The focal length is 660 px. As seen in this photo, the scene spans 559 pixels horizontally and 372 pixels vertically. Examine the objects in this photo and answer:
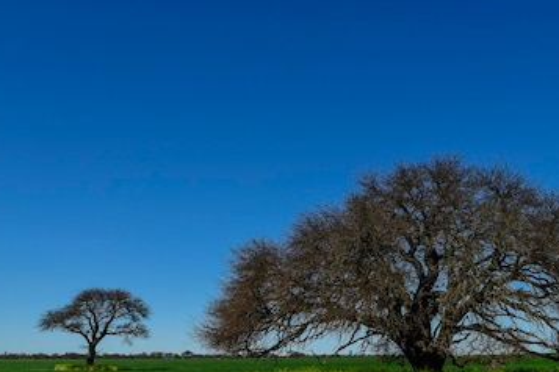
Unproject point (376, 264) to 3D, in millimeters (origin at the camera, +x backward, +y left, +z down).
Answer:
(-27433, -4102, 3347)

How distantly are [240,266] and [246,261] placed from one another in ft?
1.40

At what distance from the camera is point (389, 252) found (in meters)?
28.2

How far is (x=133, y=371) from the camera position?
78176 mm

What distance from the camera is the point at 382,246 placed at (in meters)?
27.9

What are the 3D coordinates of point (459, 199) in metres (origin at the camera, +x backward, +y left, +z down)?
(-28.37, -7.86, 0.59)

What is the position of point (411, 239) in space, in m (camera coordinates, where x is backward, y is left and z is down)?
(-28.48, -5.77, 2.38)

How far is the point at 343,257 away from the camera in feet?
90.6

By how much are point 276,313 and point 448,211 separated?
29.7 feet

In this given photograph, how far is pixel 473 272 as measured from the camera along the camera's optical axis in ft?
89.2

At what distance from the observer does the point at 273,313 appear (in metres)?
30.5

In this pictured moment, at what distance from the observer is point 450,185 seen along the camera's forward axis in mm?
28812

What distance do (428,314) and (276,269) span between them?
24.6 ft

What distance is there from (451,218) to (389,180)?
339 centimetres

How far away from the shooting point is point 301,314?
29447 millimetres

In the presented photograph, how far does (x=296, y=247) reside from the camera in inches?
1194

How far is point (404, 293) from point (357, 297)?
1.98 meters

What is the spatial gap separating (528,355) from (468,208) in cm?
682
